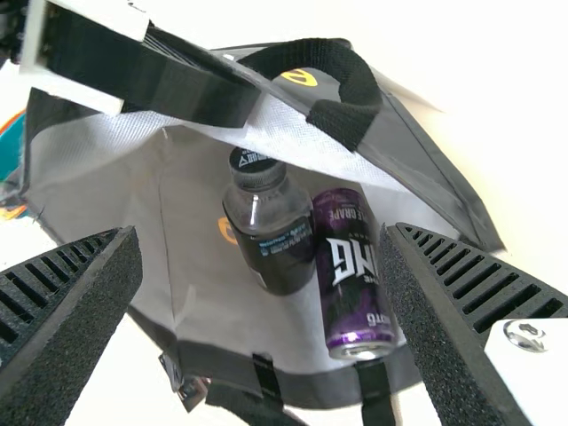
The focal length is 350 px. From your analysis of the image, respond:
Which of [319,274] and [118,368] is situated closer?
[319,274]

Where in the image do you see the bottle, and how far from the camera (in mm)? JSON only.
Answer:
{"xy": [271, 222], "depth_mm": 266}

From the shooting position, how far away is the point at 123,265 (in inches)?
4.07

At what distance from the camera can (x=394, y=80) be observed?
44.9 cm

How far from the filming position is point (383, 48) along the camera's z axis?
1.391 feet

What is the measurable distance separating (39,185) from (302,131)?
14.6 cm

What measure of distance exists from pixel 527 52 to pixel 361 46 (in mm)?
203

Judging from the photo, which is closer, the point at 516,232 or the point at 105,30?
the point at 105,30

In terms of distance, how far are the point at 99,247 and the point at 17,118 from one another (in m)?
0.71

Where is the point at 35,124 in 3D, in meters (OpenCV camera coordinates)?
(-0.124, -0.044, 0.171)

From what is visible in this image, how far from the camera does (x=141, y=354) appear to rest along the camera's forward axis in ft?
1.24

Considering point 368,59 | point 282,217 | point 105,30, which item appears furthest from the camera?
point 368,59

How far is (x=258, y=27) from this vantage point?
1.907 ft

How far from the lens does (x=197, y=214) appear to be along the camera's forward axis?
1.362 ft

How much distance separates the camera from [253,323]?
339 mm

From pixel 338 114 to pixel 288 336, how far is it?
0.25m

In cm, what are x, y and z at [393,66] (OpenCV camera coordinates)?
(13.6, -18.3, 43.3)

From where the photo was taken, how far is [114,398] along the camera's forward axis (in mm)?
360

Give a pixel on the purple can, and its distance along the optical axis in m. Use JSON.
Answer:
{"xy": [351, 275], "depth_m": 0.291}
